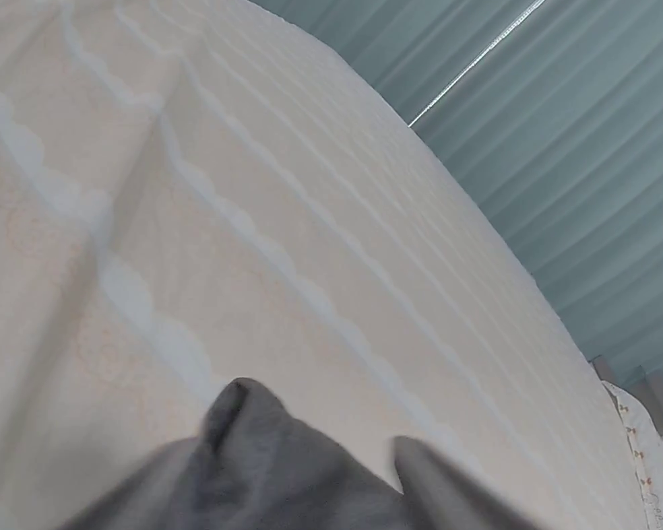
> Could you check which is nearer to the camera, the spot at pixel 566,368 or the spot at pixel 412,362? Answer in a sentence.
Checking the spot at pixel 566,368 against the spot at pixel 412,362, the one with less depth is the spot at pixel 412,362.
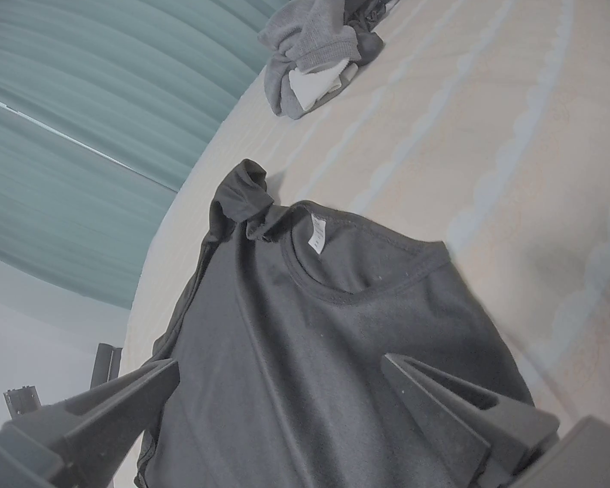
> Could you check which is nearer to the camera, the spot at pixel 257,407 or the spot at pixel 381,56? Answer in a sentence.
Checking the spot at pixel 257,407 against the spot at pixel 381,56, the one with less depth is the spot at pixel 257,407.
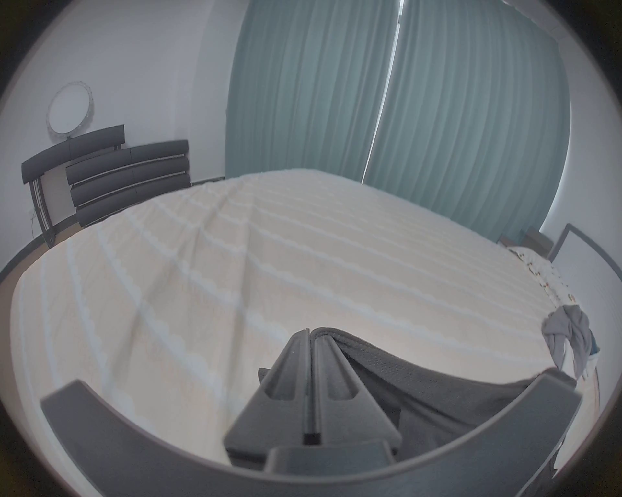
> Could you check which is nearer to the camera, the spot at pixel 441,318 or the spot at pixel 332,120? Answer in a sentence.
Checking the spot at pixel 441,318 against the spot at pixel 332,120, the one with less depth is the spot at pixel 441,318.
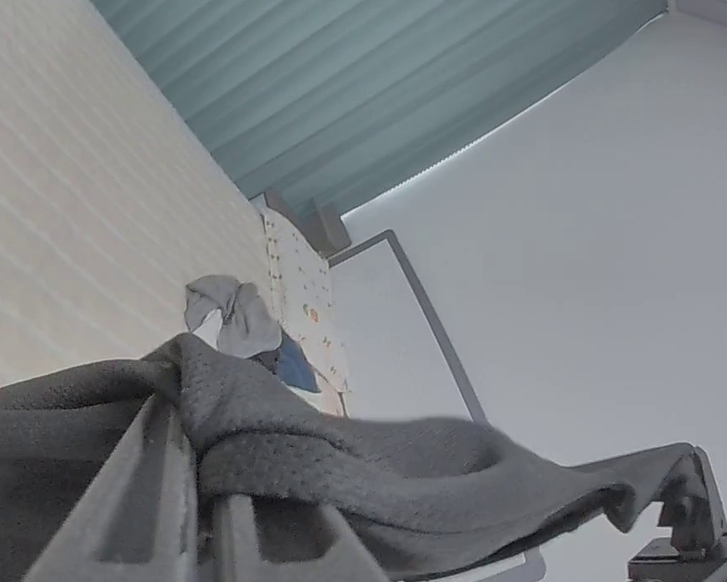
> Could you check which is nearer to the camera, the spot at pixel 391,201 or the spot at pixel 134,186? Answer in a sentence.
Checking the spot at pixel 391,201 against the spot at pixel 134,186, the one with less depth is the spot at pixel 134,186.
